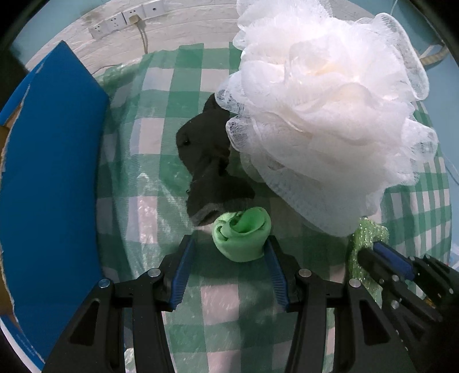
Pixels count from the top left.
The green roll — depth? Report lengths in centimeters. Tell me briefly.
The green roll sits about 10.6 cm away.

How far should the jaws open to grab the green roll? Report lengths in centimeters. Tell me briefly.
About 3.7 cm across.

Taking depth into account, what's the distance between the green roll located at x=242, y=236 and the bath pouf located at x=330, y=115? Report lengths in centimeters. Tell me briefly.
8.3 cm or so.

